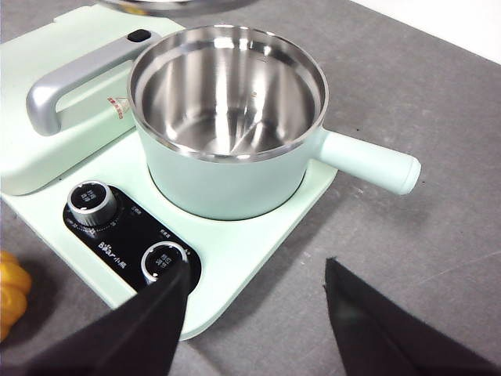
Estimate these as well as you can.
In the camera picture, the jaws need to travel toward the yellow pumpkin by going down.
The TCP must translate sideways to align with the yellow pumpkin, by 8 inches to the left.
